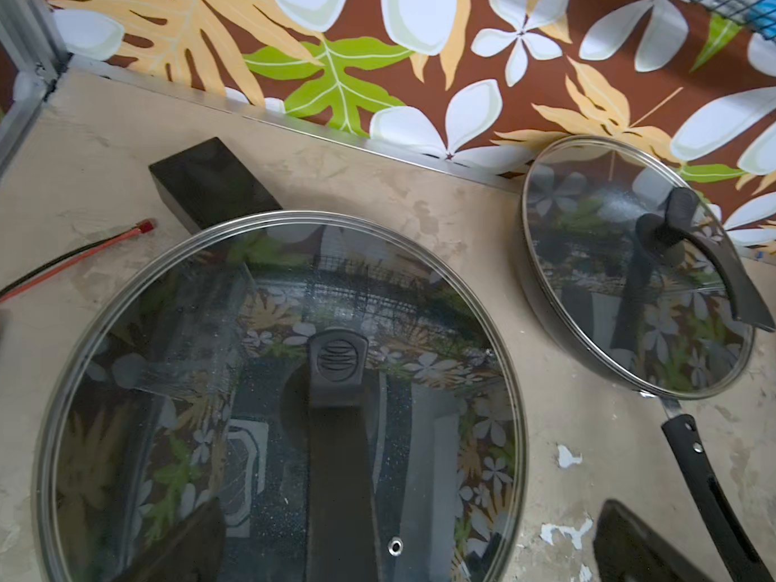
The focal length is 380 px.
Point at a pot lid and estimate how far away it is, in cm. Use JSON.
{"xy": [161, 459], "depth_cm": 22.4}
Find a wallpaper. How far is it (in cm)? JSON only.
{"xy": [465, 69], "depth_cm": 43.3}
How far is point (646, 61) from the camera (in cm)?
41.6
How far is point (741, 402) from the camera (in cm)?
50.8
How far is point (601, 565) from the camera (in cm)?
9.5
